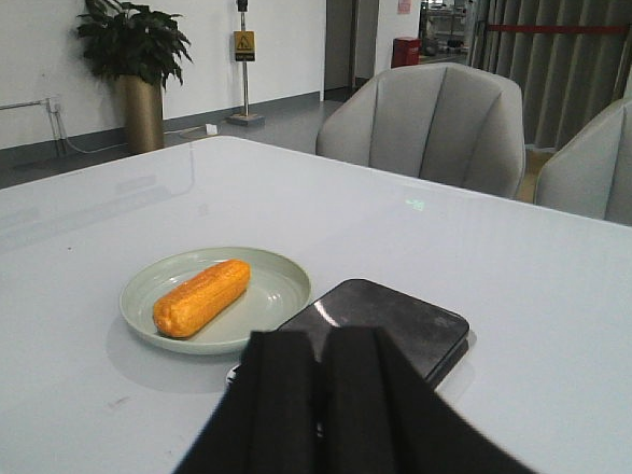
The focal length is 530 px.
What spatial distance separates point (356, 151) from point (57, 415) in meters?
0.989

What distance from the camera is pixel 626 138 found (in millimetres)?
1036

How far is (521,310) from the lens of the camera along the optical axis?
0.586m

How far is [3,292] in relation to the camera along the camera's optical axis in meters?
0.593

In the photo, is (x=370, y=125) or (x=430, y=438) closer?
(x=430, y=438)

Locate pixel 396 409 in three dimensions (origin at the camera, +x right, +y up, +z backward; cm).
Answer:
(1.3, -2.7, -8.4)

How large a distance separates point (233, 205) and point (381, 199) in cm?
24.8

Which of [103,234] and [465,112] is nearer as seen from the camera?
[103,234]

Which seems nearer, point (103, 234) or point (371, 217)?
point (103, 234)

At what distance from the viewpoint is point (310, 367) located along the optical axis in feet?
0.330

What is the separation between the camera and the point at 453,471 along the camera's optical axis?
0.069 metres

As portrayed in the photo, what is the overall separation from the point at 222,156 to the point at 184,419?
0.749 metres

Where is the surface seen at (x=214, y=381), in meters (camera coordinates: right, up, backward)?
(-0.089, -0.126, -0.466)

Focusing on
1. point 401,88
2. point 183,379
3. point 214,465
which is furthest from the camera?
point 401,88

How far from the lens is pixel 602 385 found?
1.572 feet

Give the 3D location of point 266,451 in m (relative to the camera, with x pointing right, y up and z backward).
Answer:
(-0.007, -0.031, -0.079)

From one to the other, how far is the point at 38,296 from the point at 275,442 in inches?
23.16

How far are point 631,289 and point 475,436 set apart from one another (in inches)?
25.95

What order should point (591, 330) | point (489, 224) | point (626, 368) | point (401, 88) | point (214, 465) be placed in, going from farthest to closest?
point (401, 88) → point (489, 224) → point (591, 330) → point (626, 368) → point (214, 465)

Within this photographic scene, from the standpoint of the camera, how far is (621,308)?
0.597 m

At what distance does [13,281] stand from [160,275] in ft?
0.571

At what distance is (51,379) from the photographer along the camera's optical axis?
0.464 meters

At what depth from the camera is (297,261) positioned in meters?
0.679
